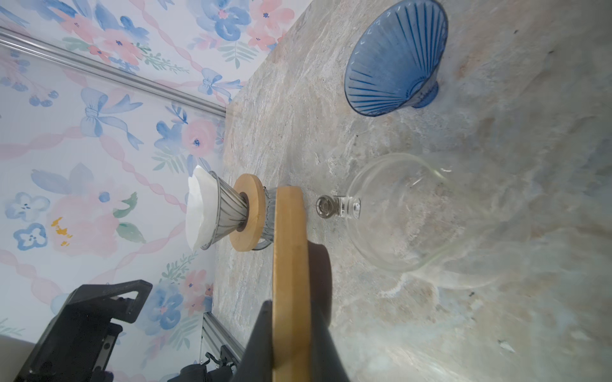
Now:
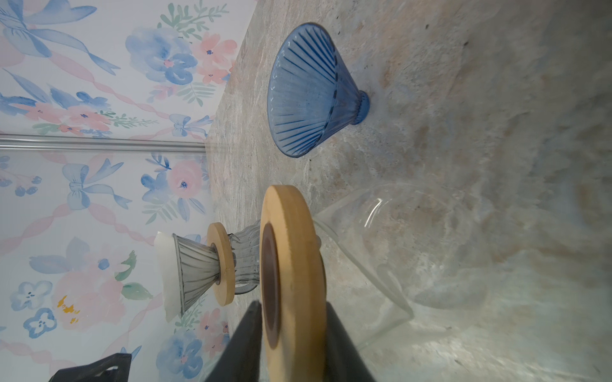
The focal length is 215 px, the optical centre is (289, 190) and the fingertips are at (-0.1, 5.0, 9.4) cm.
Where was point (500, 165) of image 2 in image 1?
[558, 157]
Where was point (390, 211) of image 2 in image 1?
[435, 188]
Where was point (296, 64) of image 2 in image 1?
[395, 32]
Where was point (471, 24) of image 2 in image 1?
[559, 36]
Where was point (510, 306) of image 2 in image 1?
[537, 272]
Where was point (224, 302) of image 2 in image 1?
[245, 247]
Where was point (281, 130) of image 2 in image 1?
[357, 93]
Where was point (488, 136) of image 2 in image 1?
[552, 132]
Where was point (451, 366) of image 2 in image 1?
[467, 323]
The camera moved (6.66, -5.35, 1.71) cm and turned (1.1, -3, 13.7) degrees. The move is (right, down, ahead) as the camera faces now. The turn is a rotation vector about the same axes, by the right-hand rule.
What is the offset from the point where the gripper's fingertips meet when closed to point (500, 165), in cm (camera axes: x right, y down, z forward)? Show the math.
In image 1: (558, 157)
Lens distortion: small
Without the rotation = (558, 157) rotated by (-1.1, 3, -13.7) degrees = (571, 91)
Shift in y = 91 - 165 = -74 px
Pixels from centre = 91 - 190 = -99 px
Depth = (focal length * move down - pixels from centre * move ahead) / shift = (215 * (-5.35) - (-99) * 1.71) / (-74) = (-1150.25 - (-169.29)) / (-74) = -980.96 / (-74) = 13.3 cm
Right of the camera: about 13.1 cm
Down from the camera: about -1.4 cm
Offset = (right, down, depth) - fingertips = (13.1, -1.4, 13.3) - (-0.1, 5.0, 9.4) = (13.2, -6.4, 3.9) cm
Between the fingers? no
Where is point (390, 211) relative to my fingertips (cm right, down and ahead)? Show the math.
In image 1: (435, 188)
Lens distortion: small
Without the rotation = (435, 188) rotated by (-1.1, 3, -13.7) degrees = (447, 155)
Shift in x = 447 - 390 = 57 px
Pixels from centre = 447 - 289 = 158 px
Depth = (focal length * move right - pixels from centre * move ahead) / shift = (215 * 6.66 - 158 * 1.71) / 57 = (1431.9 - 270.18) / 57 = 1161.72 / 57 = 20.4 cm
Right of the camera = (x - centre x) * depth / focal length = (390 - 289) * 20.4 / 215 = 9.6 cm
Down from the camera = (y - centre y) * depth / focal length = (211 - 190) * 20.4 / 215 = 2.0 cm
Offset = (right, down, depth) - fingertips = (9.6, 2.0, 20.4) - (-0.1, 5.0, 9.4) = (9.7, -3.0, 11.0) cm
Between the fingers? no
